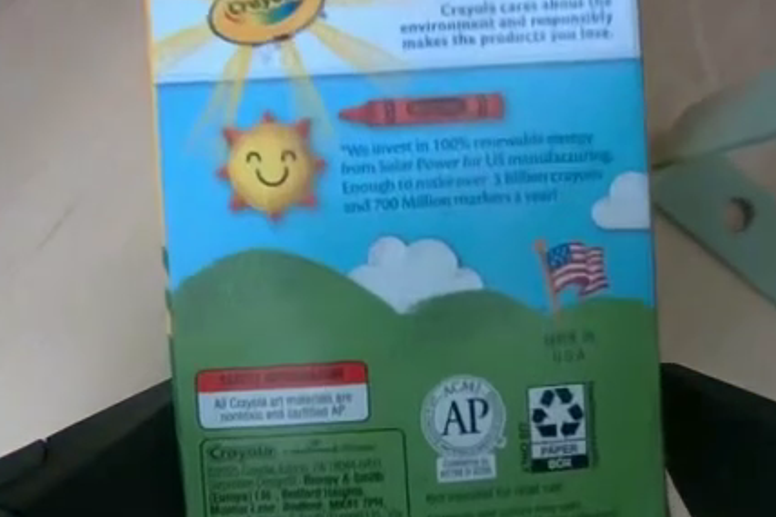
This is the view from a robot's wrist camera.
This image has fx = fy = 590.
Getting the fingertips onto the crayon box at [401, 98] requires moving 0.8 centimetres left, 5.2 centimetres up and 1.1 centimetres back.
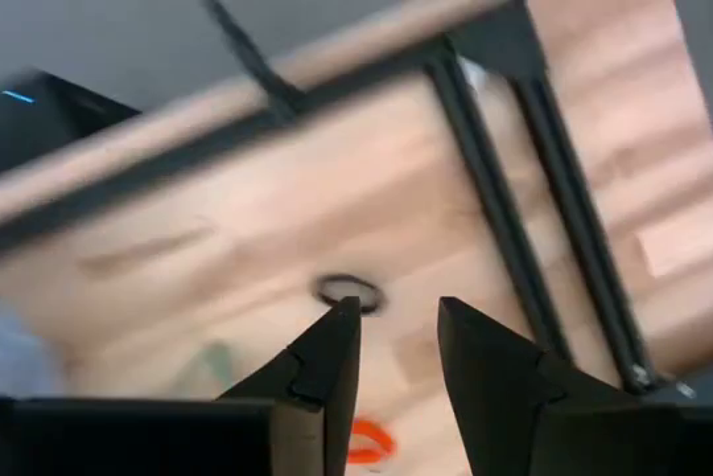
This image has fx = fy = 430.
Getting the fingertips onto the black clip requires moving 6.5 centimetres left, 4.2 centimetres up and 24.1 centimetres forward.
